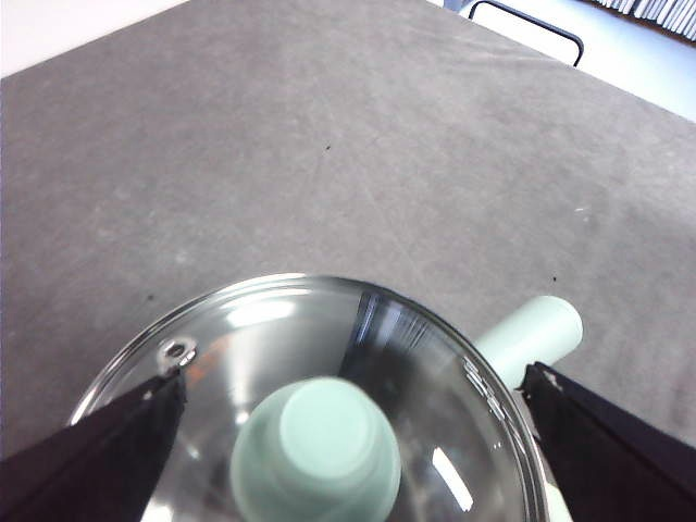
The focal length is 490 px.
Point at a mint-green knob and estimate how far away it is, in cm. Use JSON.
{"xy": [315, 456], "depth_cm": 14.2}
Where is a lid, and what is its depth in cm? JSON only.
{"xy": [250, 343], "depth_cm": 19.2}
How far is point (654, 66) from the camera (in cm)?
247.1
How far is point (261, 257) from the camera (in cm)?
39.3
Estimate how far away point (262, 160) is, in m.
0.461
